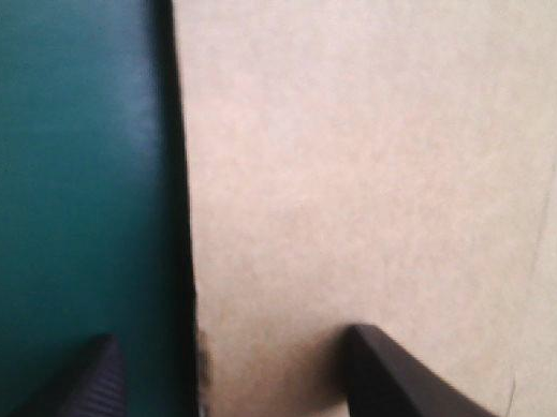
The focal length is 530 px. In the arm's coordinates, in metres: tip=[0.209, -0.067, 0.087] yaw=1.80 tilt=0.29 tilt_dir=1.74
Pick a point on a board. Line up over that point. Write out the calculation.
Board: pixel (374, 161)
Spot straight below the gripper: (236, 370)
Error right in the picture ~ 0.031 m
Error up in the picture ~ 0.046 m
Picture right, in the arm's axes = (cos(yaw), sin(yaw)) = (cos(1.80), sin(1.80)) = (-0.227, 0.974)
Picture up, in the arm's axes = (-sin(yaw), cos(yaw)) = (-0.974, -0.227)
Move = error right * picture right + error up * picture up = 0.031 * (-0.227, 0.974) + 0.046 * (-0.974, -0.227) = (-0.052, 0.020) m
New position = tip + move = (0.209, -0.067) + (-0.052, 0.020) = (0.157, -0.047) m
Distance to move = sqrt((-0.052)**2 + 0.020**2) = 0.056 m
Lined up before moving (within 0.02 m)? 0.056 >= 0.02, so no
